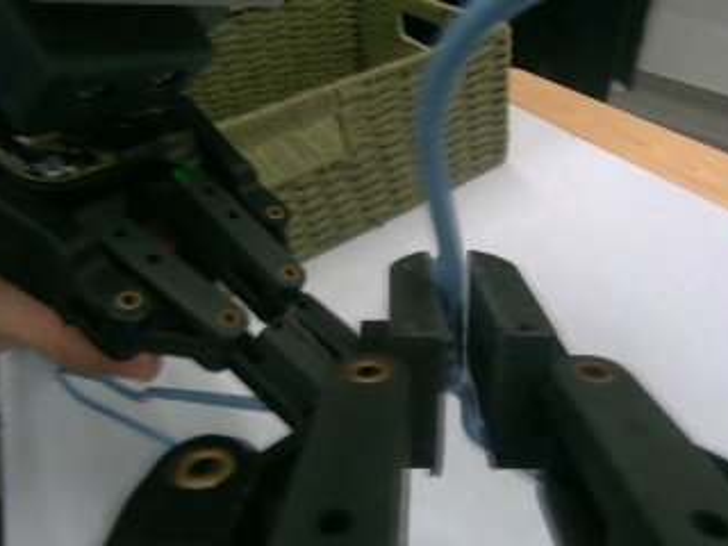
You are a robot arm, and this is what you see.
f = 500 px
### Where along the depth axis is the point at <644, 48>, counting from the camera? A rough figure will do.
about 64 inches

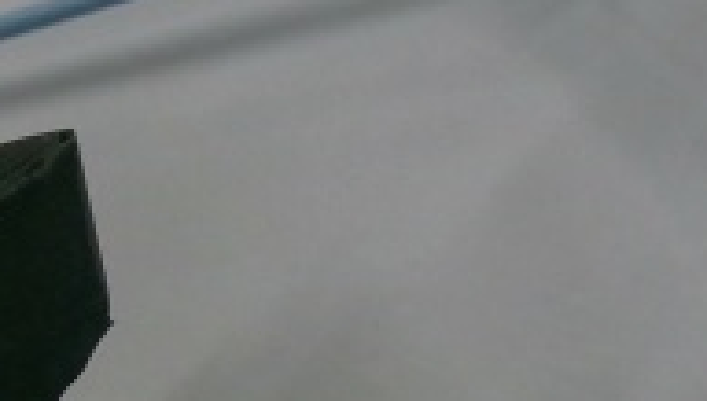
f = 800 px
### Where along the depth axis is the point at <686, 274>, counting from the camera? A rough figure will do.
about 6 inches

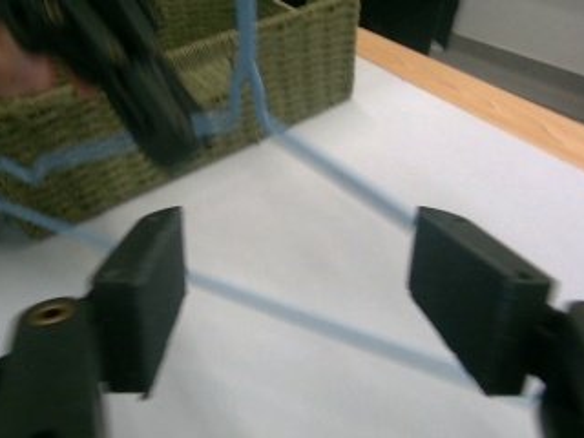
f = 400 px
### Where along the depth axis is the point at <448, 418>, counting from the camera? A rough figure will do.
about 10 inches

